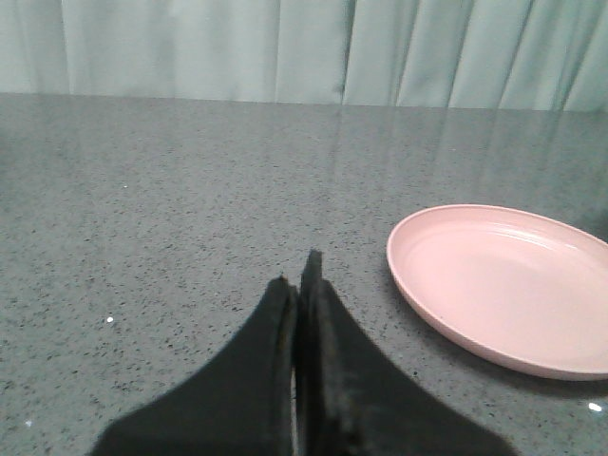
camera to the spot at pixel 189,178 distance pls
(1) 51.0 cm (2) 27.5 cm
Answer: 1
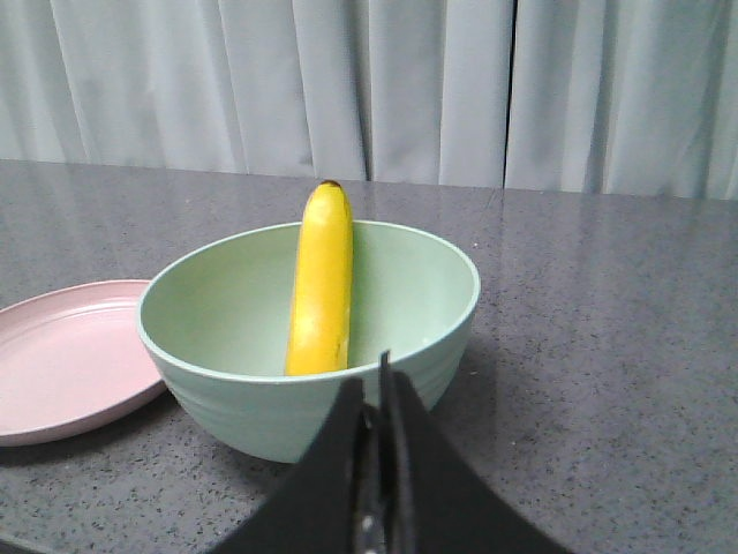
camera to the spot at pixel 616,218 distance pls
(1) 66.6 cm (2) 121.6 cm (3) 221.9 cm
Answer: 1
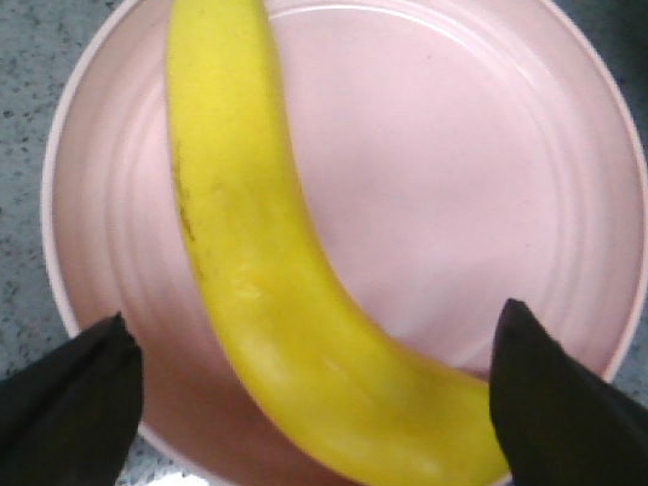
camera to the spot at pixel 179,449 distance pls
(1) 161.1 cm (2) 76.7 cm (3) 17.4 cm (4) 36.5 cm
Answer: 3
